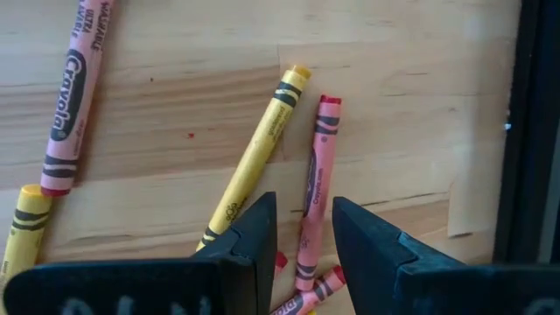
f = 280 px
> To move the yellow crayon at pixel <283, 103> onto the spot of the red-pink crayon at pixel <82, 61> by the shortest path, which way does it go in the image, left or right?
left
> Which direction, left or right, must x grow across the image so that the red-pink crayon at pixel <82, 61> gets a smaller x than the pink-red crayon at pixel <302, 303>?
right
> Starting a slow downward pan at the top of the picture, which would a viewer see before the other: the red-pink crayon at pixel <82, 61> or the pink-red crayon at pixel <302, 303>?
the red-pink crayon
